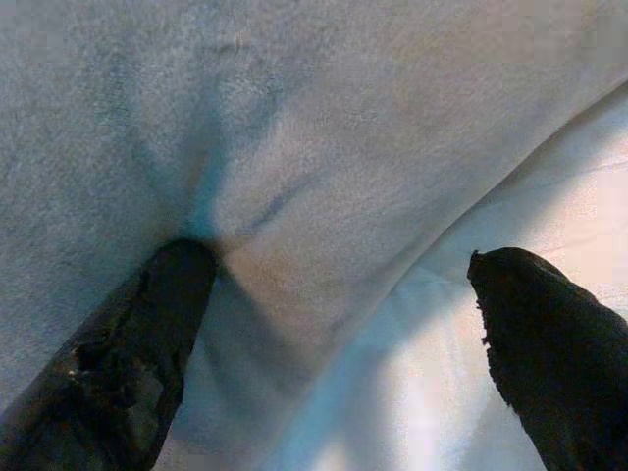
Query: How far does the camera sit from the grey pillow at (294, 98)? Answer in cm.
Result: 7.6 cm.
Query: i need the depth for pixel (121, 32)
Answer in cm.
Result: 6.3 cm.
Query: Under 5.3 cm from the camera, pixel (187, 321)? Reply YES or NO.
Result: NO.
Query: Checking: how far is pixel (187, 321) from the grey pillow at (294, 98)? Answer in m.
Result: 0.048 m.
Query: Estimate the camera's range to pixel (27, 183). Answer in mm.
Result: 68 mm.
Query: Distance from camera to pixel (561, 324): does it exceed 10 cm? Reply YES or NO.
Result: NO.
